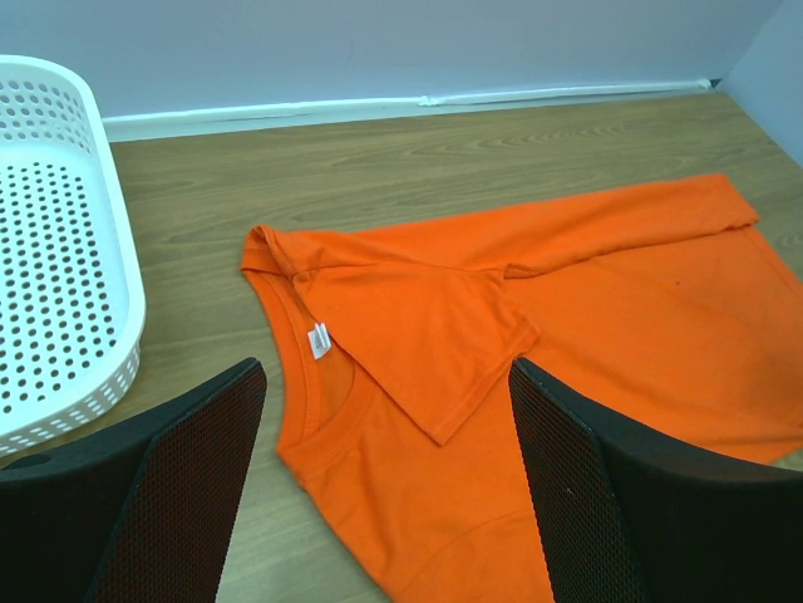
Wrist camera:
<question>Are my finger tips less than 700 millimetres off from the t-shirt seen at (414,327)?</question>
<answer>yes</answer>
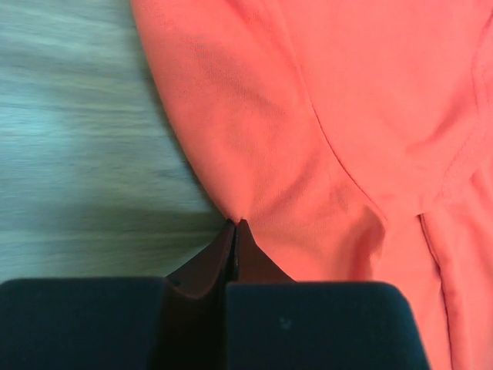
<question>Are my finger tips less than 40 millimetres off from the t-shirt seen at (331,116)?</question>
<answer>no</answer>
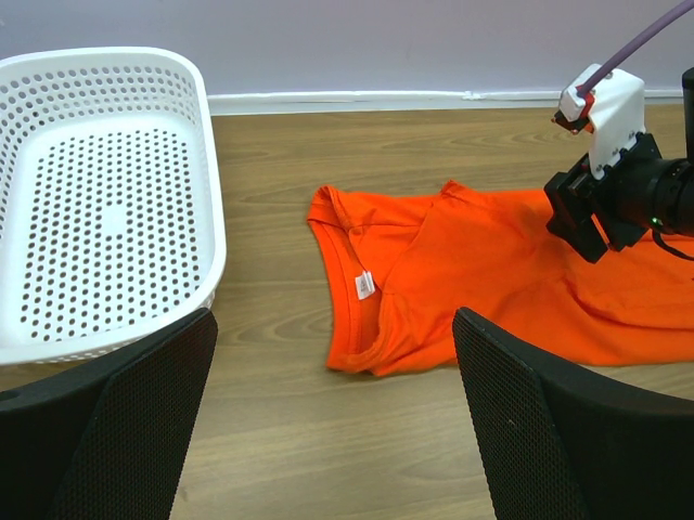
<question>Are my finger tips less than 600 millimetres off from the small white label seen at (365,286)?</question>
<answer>yes</answer>
